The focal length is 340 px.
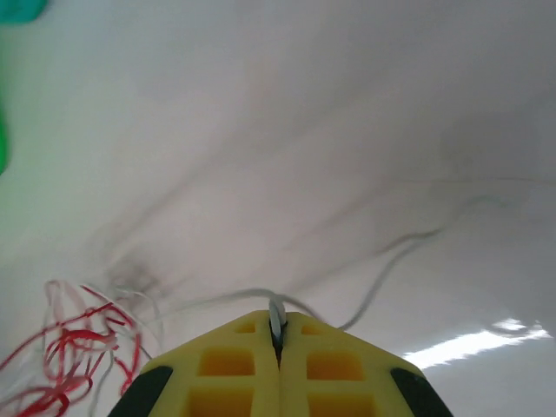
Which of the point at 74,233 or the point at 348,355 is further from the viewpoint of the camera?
the point at 74,233

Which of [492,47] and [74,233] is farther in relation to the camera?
[74,233]

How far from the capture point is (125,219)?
0.212 metres

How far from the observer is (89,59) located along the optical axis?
0.207m

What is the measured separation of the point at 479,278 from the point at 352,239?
0.048 metres

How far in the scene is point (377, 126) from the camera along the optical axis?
5.11 inches

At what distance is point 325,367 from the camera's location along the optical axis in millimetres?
73

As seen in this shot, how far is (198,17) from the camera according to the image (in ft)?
0.534

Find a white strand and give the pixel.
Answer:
(276, 315)

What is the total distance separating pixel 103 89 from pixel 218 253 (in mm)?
123

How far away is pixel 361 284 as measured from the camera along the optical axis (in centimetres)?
14.2

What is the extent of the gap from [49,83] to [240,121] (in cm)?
16.2

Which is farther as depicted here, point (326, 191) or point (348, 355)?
point (326, 191)

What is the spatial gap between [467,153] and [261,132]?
8.4 centimetres

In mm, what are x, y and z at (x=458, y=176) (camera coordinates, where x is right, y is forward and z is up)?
(64, 119, 11)

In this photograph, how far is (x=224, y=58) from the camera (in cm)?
15.9

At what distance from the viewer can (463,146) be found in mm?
116

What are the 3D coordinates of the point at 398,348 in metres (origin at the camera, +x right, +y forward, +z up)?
(0.050, 0.138, -0.057)
